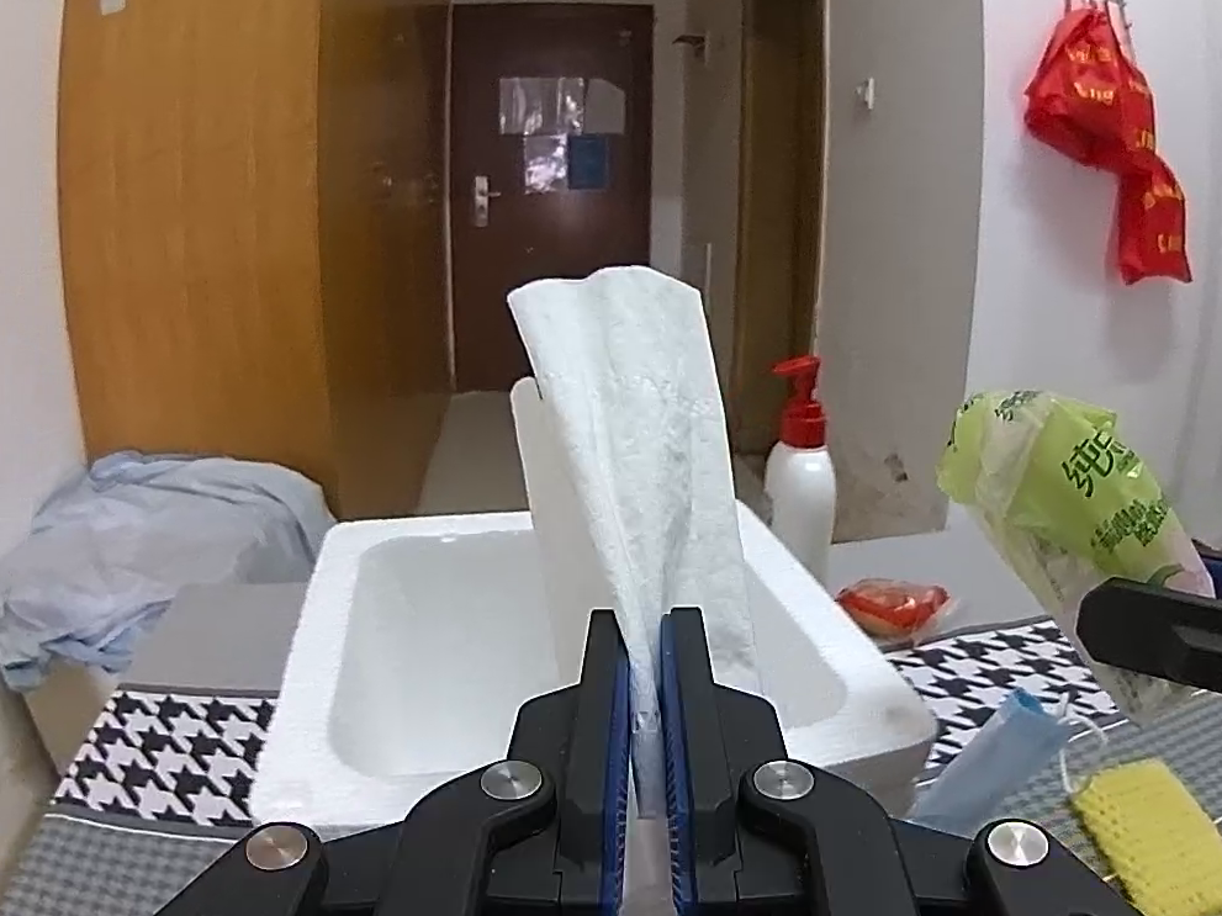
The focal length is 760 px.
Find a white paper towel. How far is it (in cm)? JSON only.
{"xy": [625, 451], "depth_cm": 13.9}
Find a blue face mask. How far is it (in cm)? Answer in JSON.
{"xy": [1022, 736], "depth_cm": 29.3}
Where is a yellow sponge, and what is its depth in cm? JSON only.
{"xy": [1180, 874], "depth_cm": 25.5}
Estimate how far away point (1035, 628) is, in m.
0.50
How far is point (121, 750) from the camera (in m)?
0.35
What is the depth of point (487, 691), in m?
0.32
